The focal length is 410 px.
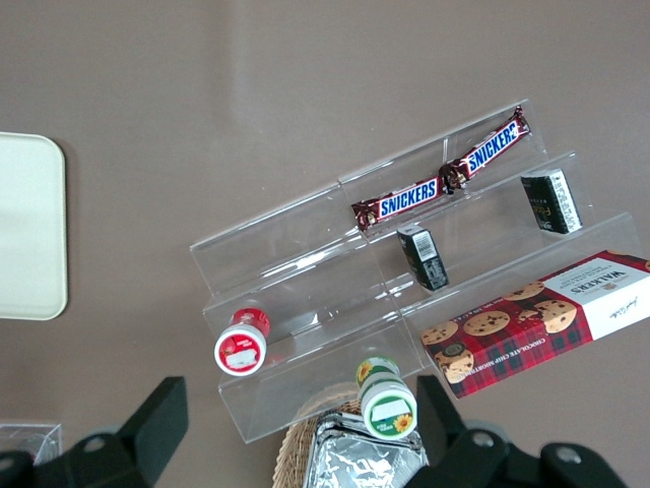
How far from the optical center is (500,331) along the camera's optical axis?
1.266 ft

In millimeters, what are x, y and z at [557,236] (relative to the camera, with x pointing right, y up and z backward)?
(276, 6, -496)

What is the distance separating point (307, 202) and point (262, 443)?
374 millimetres

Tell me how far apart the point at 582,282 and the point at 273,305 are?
1.278 ft

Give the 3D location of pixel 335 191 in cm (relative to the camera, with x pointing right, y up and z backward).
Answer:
(0.6, 7.0, -57.5)

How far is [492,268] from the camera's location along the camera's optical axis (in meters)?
0.594

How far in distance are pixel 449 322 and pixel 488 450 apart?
373 millimetres

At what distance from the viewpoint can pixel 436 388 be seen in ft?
0.412

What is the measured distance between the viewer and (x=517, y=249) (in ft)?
1.960

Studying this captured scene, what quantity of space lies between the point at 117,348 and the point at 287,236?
299 millimetres

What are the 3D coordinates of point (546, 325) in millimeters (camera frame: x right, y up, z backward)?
(200, -79, -375)

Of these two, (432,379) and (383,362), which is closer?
(432,379)

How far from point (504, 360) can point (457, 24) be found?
0.448m

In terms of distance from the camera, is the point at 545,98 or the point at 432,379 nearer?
the point at 432,379

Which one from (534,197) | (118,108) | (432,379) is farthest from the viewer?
(118,108)

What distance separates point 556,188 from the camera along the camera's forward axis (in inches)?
18.15

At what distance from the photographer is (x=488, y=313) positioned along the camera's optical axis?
1.394 feet

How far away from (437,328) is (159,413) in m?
0.376

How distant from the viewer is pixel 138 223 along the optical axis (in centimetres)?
57.0

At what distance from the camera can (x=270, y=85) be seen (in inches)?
21.90

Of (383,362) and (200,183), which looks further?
(200,183)

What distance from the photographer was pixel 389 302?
583mm

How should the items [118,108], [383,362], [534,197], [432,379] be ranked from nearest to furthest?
[432,379]
[383,362]
[534,197]
[118,108]
